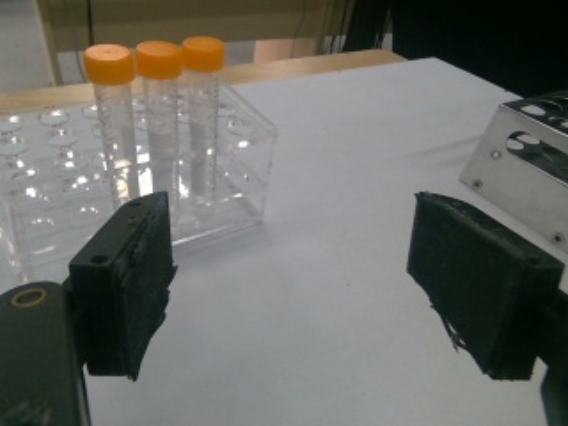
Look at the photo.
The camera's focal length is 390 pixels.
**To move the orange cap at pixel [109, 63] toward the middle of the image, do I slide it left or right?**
right

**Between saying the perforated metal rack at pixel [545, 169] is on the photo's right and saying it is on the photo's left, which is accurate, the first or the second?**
the first

